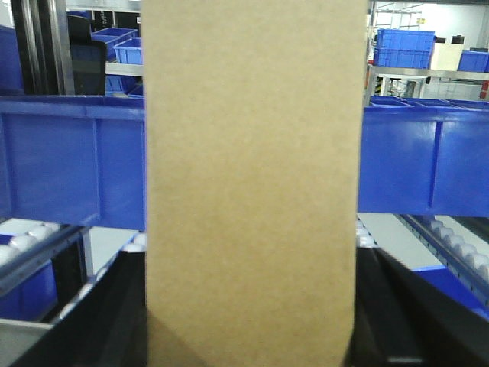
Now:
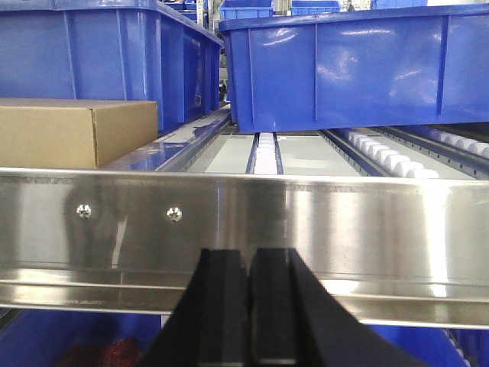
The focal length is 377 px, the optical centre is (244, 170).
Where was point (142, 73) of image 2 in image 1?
hidden
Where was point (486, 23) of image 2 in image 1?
[477, 127]
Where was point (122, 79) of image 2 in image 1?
hidden
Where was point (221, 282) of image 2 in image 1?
on the gripper
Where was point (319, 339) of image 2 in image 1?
on the gripper
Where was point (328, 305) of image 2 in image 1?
on the gripper
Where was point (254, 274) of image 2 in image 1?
on the gripper
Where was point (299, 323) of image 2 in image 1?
on the gripper
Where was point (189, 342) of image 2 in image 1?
on the gripper
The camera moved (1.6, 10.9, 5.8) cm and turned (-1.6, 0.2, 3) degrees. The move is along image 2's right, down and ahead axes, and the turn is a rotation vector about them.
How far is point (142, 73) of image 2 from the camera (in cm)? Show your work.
Same point in image 1: hidden, so can't triangulate
Depth by eye ≈ 48.5 cm
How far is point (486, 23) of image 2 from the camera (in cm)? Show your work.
Same point in image 1: (477, 127)
Lens distortion: small
With the camera's turn undone = (477, 127) rotated by (1.6, -0.2, -3) degrees = (473, 104)
Disparity in y = 104 - 23 = 81 px
Pixels from centre = 104 - 170 = -66 px
Depth = (focal length · move down - pixels from centre · move ahead) / disparity = (377 · 10.9 - (-66) · 5.8) / 81 = (4109.3 - (-382.8)) / 81 = 4492.1 / 81 = 55.5 cm
